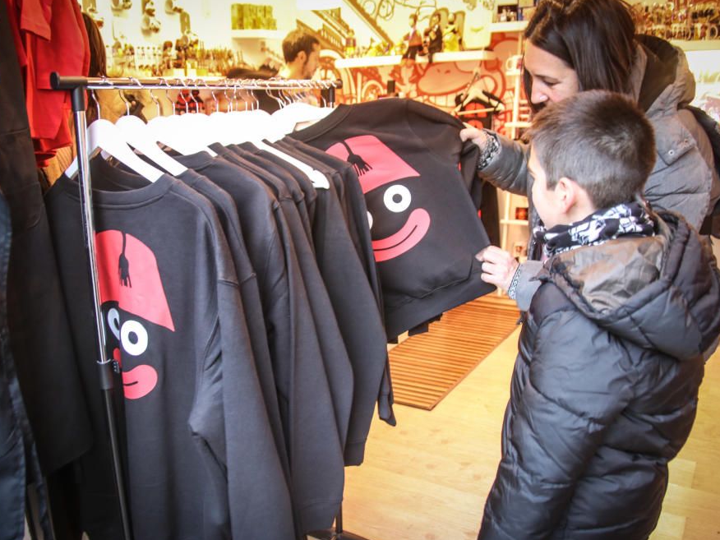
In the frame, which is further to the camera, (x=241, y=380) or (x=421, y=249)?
(x=421, y=249)

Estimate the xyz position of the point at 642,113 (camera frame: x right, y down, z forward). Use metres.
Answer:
(0.60, -0.33, 1.40)

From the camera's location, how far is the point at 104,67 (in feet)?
7.60

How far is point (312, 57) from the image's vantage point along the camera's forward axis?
3936mm

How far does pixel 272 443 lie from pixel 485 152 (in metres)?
1.00

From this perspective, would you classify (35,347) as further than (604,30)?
No

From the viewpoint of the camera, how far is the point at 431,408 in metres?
3.29

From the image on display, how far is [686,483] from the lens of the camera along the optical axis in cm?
267

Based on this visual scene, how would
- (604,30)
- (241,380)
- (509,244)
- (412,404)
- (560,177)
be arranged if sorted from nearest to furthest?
(241,380), (560,177), (604,30), (412,404), (509,244)

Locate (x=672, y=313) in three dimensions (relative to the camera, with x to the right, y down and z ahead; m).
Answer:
(0.57, 0.08, 1.20)

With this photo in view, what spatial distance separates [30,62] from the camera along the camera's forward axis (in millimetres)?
1540

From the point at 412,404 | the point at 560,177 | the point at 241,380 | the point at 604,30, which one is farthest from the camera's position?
the point at 412,404

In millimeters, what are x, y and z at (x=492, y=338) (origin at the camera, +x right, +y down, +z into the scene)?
(871, 448, 4316)

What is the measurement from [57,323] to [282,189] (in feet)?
1.72

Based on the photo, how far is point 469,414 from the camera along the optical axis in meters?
3.24

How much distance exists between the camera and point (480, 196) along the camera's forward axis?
1.84m

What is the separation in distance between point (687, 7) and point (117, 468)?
432cm

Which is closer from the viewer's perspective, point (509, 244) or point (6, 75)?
point (6, 75)

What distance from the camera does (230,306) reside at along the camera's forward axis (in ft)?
3.70

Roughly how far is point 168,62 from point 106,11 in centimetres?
51

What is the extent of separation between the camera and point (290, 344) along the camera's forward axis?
4.19 ft

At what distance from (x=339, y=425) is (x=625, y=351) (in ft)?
1.98

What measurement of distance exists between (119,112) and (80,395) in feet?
6.11
